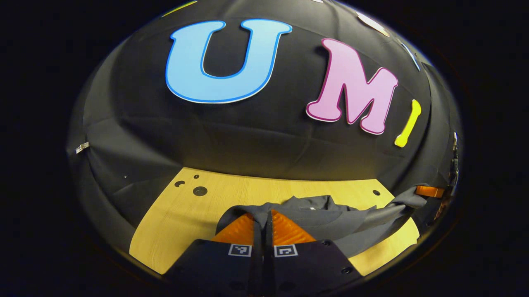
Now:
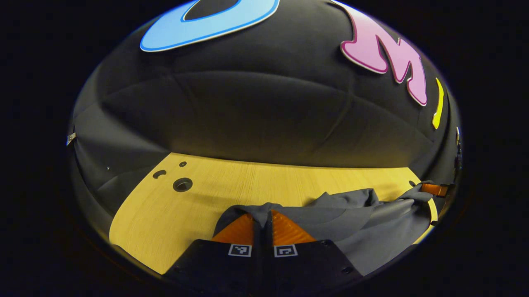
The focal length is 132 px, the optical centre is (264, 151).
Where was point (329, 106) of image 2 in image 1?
[295, 145]
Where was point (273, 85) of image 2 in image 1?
[262, 135]
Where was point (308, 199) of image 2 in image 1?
[283, 201]
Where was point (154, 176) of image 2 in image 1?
[176, 185]
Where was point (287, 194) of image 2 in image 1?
[271, 199]
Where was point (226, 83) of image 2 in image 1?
[235, 133]
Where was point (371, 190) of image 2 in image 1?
[328, 196]
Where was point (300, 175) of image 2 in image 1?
[279, 185]
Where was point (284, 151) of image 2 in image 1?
[268, 170]
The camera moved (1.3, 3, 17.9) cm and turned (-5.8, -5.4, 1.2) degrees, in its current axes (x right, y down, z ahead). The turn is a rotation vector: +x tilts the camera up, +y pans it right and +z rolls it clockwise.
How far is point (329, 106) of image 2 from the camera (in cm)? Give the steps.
Match in image 1: (295, 145)
Lens distortion: too large to triangulate
Depth by eye ≈ 20.9 cm
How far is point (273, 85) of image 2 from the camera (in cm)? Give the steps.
Match in image 1: (262, 135)
Lens distortion: too large to triangulate
Depth by eye ≈ 18.7 cm
